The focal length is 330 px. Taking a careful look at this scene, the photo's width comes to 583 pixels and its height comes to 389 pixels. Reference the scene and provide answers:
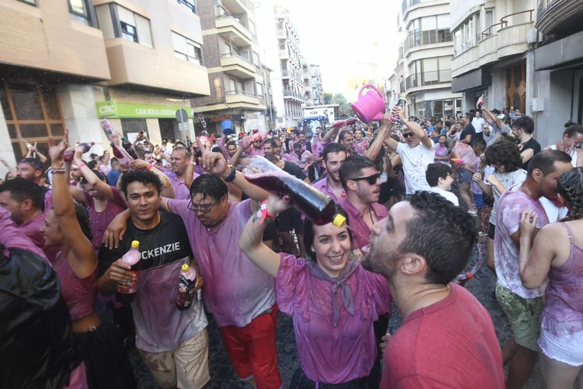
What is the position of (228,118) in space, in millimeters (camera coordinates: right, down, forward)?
(-5227, -6291, 27266)

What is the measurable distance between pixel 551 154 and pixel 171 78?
17.2 meters

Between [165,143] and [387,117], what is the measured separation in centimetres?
914

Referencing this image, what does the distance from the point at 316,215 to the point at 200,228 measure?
4.82ft

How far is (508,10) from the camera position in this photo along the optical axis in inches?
636

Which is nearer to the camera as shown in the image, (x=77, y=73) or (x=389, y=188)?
(x=389, y=188)

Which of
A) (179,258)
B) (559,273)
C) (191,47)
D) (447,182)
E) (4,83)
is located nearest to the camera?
(559,273)

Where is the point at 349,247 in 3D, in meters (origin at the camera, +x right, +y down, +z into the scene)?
(0.35, 0.32, 1.97)

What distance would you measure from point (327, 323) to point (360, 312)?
205mm

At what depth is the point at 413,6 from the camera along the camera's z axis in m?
32.9

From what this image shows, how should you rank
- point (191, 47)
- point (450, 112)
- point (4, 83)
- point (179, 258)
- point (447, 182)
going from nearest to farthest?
point (179, 258) → point (447, 182) → point (4, 83) → point (191, 47) → point (450, 112)

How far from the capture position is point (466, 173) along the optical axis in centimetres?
678

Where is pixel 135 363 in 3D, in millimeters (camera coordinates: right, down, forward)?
(-1783, 1923, 3744)

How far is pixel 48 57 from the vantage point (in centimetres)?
1020

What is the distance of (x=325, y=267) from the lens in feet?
6.57

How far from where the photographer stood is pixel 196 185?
258cm

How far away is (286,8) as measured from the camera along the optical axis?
6084 centimetres

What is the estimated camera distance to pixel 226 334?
277 cm

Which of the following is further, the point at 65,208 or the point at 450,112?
the point at 450,112

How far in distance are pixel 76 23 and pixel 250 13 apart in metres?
24.9

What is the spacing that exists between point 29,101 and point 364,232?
12617 mm

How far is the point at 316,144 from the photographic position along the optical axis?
9945 millimetres

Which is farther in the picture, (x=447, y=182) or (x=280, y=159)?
(x=280, y=159)
